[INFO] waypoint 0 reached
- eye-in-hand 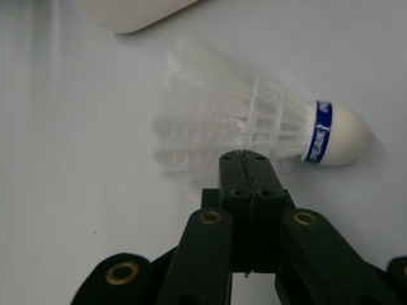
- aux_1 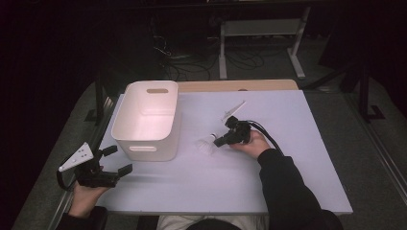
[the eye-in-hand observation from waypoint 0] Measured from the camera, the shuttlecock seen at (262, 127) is 11.4 cm away.
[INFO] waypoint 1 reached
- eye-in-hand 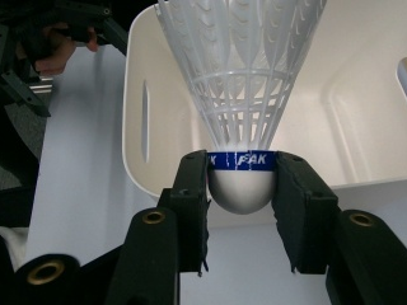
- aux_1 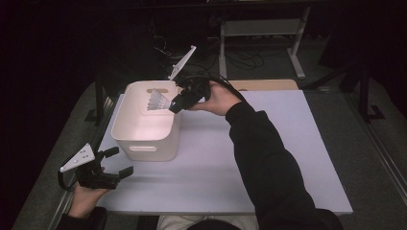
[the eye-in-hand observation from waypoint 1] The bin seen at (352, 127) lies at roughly 33.8 cm from the camera.
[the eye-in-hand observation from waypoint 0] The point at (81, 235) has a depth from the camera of 14.8 cm.
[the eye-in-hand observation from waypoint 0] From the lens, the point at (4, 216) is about 17.4 cm away.
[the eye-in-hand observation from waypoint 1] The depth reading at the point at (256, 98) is 8.8 cm.
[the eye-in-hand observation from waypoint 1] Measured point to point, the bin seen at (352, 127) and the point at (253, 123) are 30.0 cm apart.
